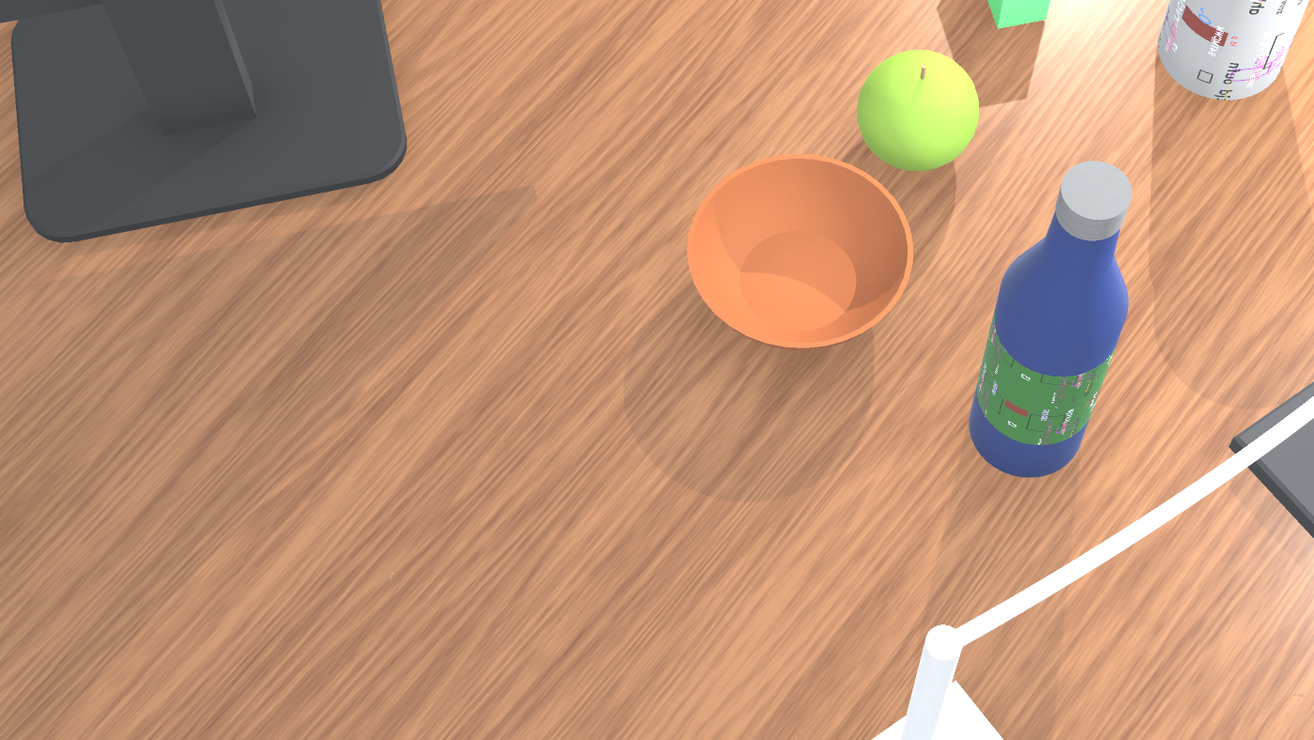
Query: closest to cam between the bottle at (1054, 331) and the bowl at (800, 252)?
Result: The bottle
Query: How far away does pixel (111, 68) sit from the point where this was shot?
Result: 1172mm
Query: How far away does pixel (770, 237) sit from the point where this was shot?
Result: 1110mm
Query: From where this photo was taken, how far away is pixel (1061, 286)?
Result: 895mm
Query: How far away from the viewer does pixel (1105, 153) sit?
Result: 1134mm
